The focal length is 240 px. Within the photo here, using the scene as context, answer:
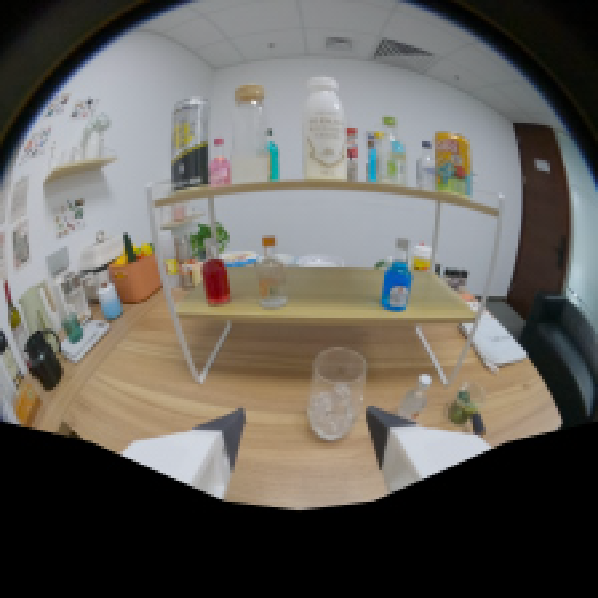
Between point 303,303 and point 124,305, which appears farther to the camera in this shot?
point 124,305

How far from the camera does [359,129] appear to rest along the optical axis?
62.12 inches

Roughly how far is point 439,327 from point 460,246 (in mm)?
2029

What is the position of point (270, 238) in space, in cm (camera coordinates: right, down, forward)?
(-3.6, -8.0, 29.3)

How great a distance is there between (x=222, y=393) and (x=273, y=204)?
1899mm

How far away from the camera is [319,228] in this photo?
204.0 centimetres

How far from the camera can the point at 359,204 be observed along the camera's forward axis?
1905 millimetres

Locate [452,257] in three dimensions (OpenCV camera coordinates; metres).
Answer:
(1.597, -0.449, 2.021)

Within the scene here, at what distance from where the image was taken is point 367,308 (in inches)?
12.67

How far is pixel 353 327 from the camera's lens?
1.835 feet

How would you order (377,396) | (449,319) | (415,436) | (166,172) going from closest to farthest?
(415,436) → (449,319) → (377,396) → (166,172)

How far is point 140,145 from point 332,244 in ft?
5.85

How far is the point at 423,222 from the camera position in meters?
1.91

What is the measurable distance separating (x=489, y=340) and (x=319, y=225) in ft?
5.91

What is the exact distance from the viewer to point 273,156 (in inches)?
12.68

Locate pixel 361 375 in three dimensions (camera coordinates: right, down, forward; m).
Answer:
(0.075, 0.089, 0.263)

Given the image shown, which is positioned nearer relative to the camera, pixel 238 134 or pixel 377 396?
pixel 238 134

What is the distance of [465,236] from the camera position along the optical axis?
189.7 centimetres

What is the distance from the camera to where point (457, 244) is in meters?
1.95

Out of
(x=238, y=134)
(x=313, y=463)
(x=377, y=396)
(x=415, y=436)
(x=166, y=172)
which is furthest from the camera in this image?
(x=166, y=172)

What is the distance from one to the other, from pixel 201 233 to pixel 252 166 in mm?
1339

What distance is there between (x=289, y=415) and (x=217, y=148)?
18.48 inches

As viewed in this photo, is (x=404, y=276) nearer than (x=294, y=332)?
Yes
